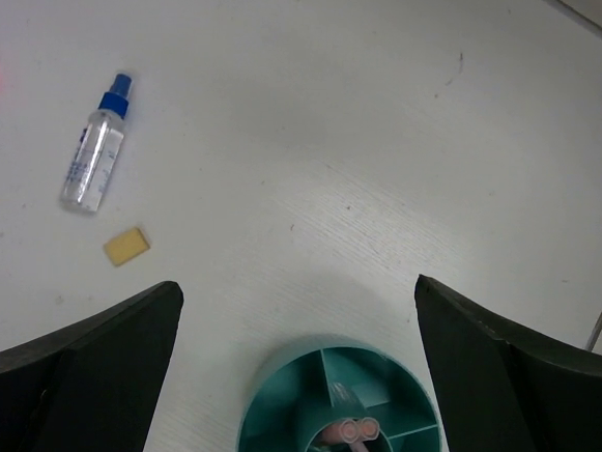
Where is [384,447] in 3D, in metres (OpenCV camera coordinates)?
(0.056, 0.148, 0.268)

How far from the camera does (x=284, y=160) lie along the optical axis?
15.88 inches

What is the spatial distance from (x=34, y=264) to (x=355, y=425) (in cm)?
31.3

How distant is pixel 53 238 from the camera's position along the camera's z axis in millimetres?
376

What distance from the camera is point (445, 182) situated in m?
0.415

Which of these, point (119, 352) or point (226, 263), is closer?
point (119, 352)

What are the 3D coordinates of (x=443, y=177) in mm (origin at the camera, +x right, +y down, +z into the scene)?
(146, -49, 415)

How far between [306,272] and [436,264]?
0.131m

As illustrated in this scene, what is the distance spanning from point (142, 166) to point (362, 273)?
0.763 feet

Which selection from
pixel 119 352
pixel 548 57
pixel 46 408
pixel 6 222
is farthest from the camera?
pixel 548 57

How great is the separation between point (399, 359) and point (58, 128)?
15.35 inches

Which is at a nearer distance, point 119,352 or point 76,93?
point 119,352

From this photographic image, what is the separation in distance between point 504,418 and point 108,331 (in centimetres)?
8.9

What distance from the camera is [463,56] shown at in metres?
0.435

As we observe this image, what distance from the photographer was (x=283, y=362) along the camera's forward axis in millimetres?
300

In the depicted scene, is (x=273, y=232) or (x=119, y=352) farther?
(x=273, y=232)

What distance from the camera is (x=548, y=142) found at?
1.414 feet

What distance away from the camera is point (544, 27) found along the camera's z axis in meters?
0.448

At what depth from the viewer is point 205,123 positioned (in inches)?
15.79

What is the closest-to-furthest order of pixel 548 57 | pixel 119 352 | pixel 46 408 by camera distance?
pixel 46 408, pixel 119 352, pixel 548 57

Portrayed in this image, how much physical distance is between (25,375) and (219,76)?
381mm

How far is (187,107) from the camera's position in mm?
401

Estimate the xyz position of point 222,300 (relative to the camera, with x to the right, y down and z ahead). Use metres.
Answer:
(-0.073, 0.069, 0.382)
